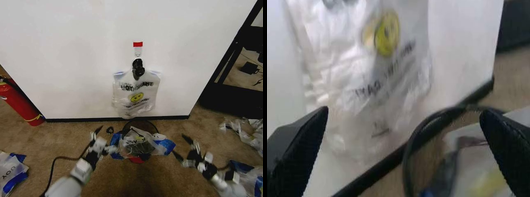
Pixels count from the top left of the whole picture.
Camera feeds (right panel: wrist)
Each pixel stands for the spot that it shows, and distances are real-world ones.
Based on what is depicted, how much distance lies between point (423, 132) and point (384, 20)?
36.8 centimetres

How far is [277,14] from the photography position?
319 mm

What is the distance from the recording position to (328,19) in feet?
1.068

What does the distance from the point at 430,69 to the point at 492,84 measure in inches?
16.29

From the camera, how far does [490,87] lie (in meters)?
0.814

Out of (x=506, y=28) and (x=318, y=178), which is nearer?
(x=318, y=178)

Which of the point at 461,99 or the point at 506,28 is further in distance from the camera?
the point at 506,28

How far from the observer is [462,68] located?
0.665 meters

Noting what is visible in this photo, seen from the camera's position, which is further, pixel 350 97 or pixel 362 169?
pixel 362 169

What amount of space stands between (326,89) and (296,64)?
70 millimetres

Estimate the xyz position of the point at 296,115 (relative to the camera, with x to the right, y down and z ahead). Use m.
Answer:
(-0.215, 0.027, 0.389)

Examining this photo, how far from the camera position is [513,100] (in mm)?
781

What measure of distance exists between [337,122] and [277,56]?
0.464 feet

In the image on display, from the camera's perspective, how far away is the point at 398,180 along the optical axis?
599 millimetres

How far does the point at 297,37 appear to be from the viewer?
33.7 centimetres

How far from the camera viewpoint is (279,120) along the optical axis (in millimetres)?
374

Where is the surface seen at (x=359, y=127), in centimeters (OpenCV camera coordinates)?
(-7.8, 4.4, 37.6)
